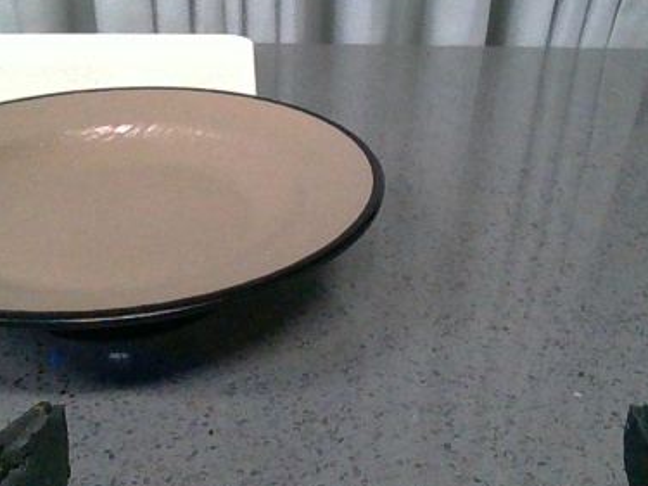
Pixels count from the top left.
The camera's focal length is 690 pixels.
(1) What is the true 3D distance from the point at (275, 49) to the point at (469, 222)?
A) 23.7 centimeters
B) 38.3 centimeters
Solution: B)
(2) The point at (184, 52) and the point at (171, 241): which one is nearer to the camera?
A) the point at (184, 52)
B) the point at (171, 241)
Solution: B)
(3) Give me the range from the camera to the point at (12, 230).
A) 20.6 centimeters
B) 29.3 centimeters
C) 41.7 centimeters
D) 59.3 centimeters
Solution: B)
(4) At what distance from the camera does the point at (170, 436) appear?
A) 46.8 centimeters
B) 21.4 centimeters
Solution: B)
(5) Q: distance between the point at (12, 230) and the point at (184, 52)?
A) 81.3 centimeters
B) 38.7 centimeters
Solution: B)
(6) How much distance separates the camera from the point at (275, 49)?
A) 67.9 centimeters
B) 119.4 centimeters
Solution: A)
